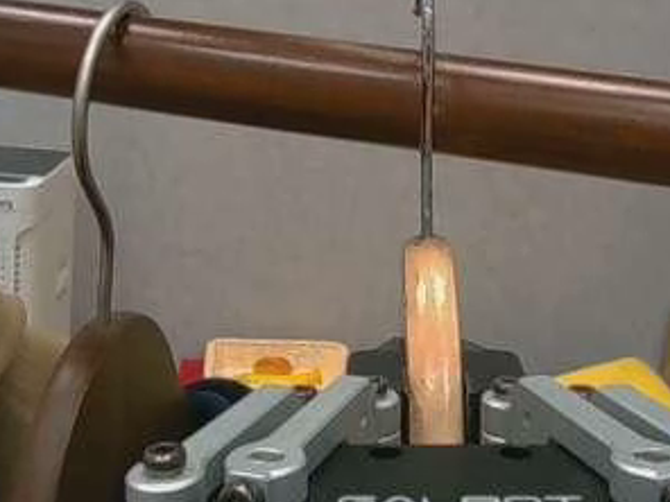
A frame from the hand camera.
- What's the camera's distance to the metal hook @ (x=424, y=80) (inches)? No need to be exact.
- Roughly 8in from the viewpoint.
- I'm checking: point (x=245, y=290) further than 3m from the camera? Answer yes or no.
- No
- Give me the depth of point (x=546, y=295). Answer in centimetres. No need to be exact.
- Point (x=546, y=295) sits about 198cm away.
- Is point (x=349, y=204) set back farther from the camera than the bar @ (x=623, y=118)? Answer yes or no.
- Yes
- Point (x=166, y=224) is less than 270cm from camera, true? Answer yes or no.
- Yes
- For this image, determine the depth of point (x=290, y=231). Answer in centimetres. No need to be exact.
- Depth: 191cm.
